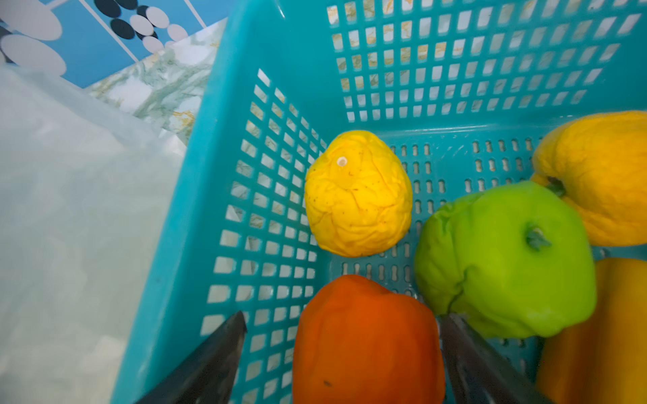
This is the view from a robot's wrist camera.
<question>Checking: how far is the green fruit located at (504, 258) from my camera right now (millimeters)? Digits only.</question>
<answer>89</answer>
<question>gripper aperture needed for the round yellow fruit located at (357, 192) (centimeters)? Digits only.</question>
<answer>5.7</answer>
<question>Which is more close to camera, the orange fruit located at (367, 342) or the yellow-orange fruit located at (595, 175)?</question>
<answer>orange fruit</answer>
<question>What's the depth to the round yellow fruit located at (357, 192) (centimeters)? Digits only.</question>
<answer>11.4</answer>
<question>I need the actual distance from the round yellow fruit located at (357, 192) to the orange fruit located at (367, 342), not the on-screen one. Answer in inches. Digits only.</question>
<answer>2.4</answer>
